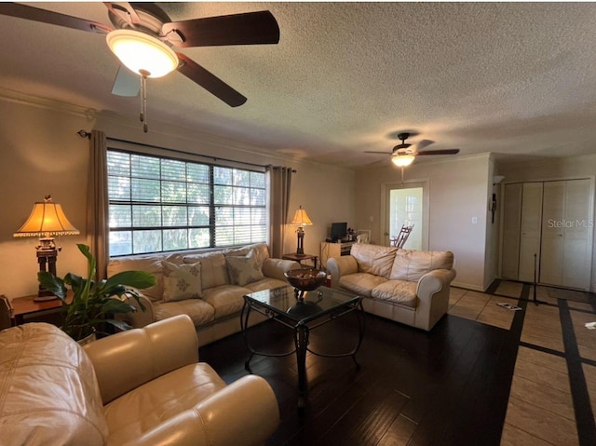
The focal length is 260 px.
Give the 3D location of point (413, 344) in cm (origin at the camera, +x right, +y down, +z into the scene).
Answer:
(120, 125, 265)

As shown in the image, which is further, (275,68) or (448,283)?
(448,283)

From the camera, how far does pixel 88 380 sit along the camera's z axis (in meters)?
1.03

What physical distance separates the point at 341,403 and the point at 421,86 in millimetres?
2515

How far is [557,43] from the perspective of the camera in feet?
5.04

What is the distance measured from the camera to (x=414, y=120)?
2844mm

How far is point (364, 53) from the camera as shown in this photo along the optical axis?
1671 mm

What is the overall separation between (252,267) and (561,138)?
4438 mm

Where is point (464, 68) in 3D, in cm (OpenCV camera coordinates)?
(118, -110, 182)

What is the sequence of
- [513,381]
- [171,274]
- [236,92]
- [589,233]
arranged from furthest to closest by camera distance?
1. [589,233]
2. [171,274]
3. [513,381]
4. [236,92]

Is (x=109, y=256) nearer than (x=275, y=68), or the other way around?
(x=275, y=68)

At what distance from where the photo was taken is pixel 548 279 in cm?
481

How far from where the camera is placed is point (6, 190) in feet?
7.44

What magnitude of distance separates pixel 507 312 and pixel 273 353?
3.28 meters

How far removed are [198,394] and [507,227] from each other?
628 centimetres

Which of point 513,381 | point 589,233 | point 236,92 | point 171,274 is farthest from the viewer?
point 589,233

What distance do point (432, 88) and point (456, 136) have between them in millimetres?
1615

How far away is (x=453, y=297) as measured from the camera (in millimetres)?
4125

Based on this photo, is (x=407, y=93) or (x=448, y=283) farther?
(x=448, y=283)

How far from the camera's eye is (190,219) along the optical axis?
11.6ft

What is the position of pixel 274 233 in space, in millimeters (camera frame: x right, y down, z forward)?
(-398, 172, 4293)

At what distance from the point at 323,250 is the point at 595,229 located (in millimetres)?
4633

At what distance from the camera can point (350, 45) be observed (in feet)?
5.23
